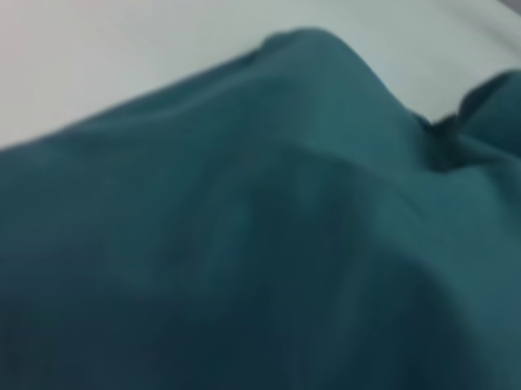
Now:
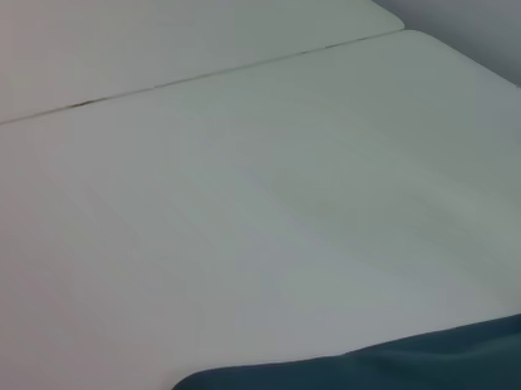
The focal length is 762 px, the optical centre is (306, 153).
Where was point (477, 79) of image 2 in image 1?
out of view
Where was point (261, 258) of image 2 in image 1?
[11, 31]
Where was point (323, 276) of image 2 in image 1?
[95, 57]
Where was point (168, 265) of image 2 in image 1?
out of view
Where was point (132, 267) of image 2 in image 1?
out of view
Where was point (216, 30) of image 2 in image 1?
out of view
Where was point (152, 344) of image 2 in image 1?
out of view
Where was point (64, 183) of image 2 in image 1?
out of view
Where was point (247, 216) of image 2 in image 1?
out of view
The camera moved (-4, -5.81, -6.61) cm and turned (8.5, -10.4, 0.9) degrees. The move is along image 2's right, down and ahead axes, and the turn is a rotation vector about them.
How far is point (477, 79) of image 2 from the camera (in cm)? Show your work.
In image 1: out of view, so can't triangulate
Depth by eye ≈ 78.2 cm
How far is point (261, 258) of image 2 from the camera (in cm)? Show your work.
In image 1: (11, 31)
Lens distortion: small
Without the rotation = (11, 31) rotated by (-8.5, 10.4, -0.9) degrees = (163, 152)
Disparity in y = 152 − 258 = -106 px
Pixels from centre = 152 − 153 = -1 px
Depth = (focal length × move down − pixels from centre × move ahead) ÷ disparity = (762 × (-5.81) − (-1) × (-6.61)) ÷ (-106) = (-4427.22 − 6.61) ÷ (-106) = -4433.83 ÷ (-106) = 41.8 cm
